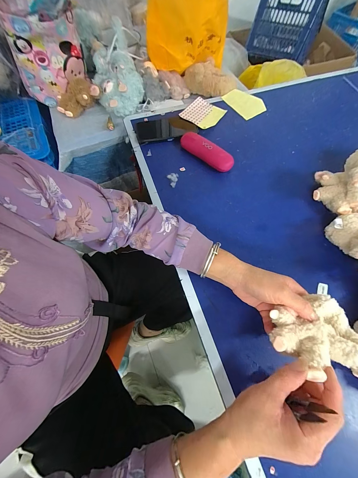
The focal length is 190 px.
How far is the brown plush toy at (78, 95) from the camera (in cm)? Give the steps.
Edges: (89, 80), (66, 116)
True size parallel to the image plane ≈ 12.9 cm
Size in the image = sqrt((89 - 66)^2 + (116 - 80)^2) = 43 px
Depth = focal length * true size / size in the image = 190 * 12.9 / 43 = 57.0 cm
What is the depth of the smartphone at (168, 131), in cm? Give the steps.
Edges: (136, 135), (196, 128)
True size parallel to the image plane ≈ 17.0 cm
Size in the image = sqrt((196 - 136)^2 + (135 - 128)^2) = 60 px
Depth = focal length * true size / size in the image = 190 * 17.0 / 60 = 53.8 cm
